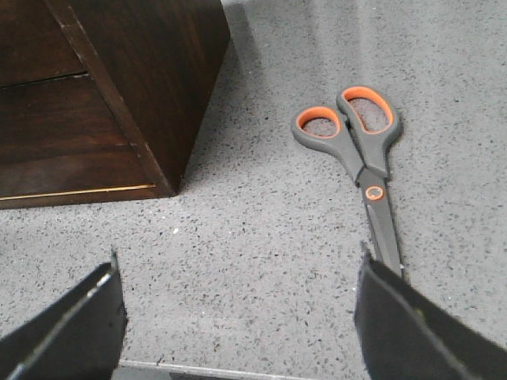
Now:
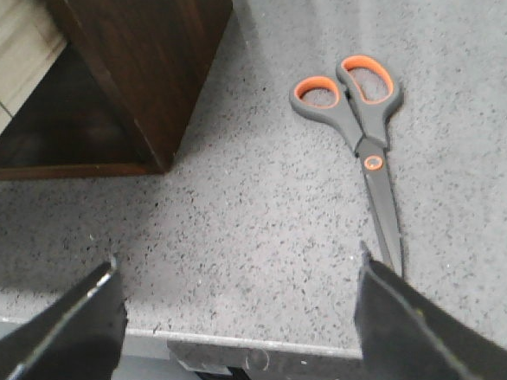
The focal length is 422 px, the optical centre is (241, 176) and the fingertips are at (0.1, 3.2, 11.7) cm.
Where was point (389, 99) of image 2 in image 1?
[389, 129]
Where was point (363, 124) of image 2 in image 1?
[364, 154]
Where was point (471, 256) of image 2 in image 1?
[472, 288]
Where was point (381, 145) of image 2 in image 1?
[381, 175]
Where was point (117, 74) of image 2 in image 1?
[129, 100]
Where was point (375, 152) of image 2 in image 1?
[375, 182]
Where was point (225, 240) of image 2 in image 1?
[228, 270]
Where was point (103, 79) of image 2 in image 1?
[116, 105]
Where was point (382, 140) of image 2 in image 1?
[383, 170]
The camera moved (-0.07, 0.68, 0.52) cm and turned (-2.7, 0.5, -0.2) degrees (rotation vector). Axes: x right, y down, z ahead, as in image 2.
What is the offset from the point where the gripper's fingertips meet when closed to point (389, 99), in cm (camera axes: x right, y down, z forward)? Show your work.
Match in image 1: (389, 129)
Lens distortion: small, but the shift is too small to rely on once the turn is undone
Estimated depth ≈ 29.8 cm
Right of the camera = (x − centre x) × depth / focal length = (389 − 241) × 29.8 / 422 = 10.5 cm
Down from the camera = (y − centre y) × depth / focal length = (99 − 176) × 29.8 / 422 = -5.4 cm
Offset = (right, down, depth) − fingertips = (10.5, -5.4, 29.8) − (0.1, 3.2, 11.7) = (10.4, -8.6, 18.1) cm
Would the fingertips close on that exact spot? no
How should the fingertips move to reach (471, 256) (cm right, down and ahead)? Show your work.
Match in image 1: (472, 288)
Lens distortion: small
Corrected for the turn = (472, 288) rotated by (2.7, -0.5, 0.2) degrees = (464, 267)
Shift in y = 267 − 256 = 11 px
Pixels from centre = 267 − 176 = 91 px
Depth = (focal length × move down − pixels from centre × move ahead) / shift = (422 × 0.68 − 91 × 0.52) / 11 = (286.96 − 47.32) / 11 = 239.64 / 11 = 21.8 cm
Right of the camera = (x − centre x) × depth / focal length = (471 − 241) × 21.8 / 422 = 11.9 cm
Down from the camera = (y − centre y) × depth / focal length = (256 − 176) × 21.8 / 422 = 4.1 cm
Offset = (right, down, depth) − fingertips = (11.9, 4.1, 21.8) − (0.1, 3.2, 11.7) = (11.8, 0.9, 10.1) cm
Would the fingertips close on that exact spot? no
